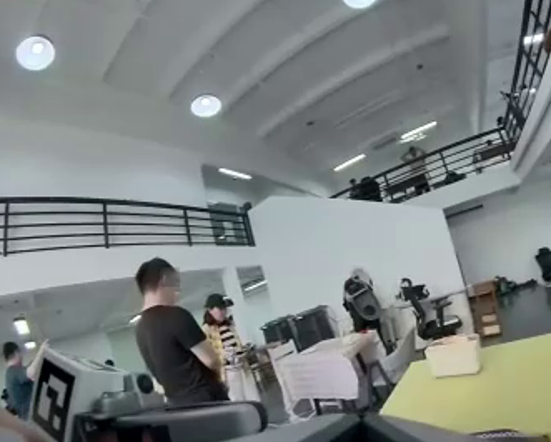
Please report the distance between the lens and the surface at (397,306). 3.43 metres.
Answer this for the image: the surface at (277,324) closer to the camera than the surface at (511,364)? No.
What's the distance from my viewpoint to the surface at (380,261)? 4.04 metres.
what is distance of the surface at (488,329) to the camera 2.30 metres.
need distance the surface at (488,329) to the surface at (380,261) 2.13 metres.
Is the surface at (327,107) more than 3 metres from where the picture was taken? Yes.
